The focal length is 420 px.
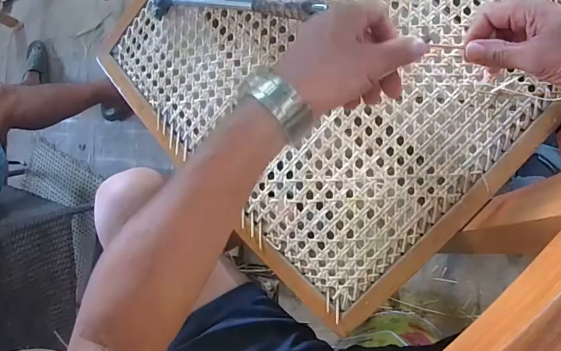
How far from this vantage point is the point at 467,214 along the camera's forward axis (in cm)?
39.3

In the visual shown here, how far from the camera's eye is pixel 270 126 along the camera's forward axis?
0.928 ft

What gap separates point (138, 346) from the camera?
0.269 metres

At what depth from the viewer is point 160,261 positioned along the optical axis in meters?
0.275

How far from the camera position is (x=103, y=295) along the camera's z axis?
0.259 metres

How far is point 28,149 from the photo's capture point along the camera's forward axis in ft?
3.970

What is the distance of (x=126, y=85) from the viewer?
525 mm
